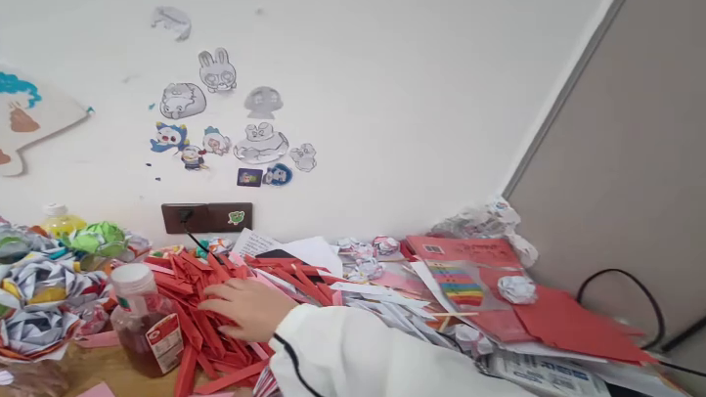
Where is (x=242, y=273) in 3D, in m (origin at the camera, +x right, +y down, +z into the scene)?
(-0.171, 0.157, 0.449)

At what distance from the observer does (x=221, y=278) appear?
0.429m

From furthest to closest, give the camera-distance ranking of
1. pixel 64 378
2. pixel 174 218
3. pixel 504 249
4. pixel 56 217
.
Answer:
pixel 504 249, pixel 174 218, pixel 56 217, pixel 64 378

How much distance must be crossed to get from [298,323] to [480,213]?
55.1 cm

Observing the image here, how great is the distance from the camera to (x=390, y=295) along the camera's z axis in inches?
19.48

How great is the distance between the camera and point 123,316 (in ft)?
0.886

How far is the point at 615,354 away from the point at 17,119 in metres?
0.890

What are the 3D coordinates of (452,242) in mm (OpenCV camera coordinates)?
(193, 125, 708)

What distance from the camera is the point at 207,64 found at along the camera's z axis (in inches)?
17.18

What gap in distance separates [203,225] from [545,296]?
0.622 m

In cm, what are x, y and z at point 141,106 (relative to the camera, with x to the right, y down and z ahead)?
(-31.8, -18.7, 42.9)

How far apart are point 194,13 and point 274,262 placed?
1.602 feet

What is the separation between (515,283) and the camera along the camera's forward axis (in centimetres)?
56.0

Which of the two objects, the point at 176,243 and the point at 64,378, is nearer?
the point at 64,378

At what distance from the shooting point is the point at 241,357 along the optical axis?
35.7 cm

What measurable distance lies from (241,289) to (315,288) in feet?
0.463

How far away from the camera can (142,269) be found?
0.880ft

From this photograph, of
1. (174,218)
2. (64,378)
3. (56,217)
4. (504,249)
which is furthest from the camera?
(504,249)

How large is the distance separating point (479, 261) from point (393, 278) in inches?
6.97

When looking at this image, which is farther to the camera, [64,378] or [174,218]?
[174,218]

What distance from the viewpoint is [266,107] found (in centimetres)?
49.5

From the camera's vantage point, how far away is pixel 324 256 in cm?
57.6
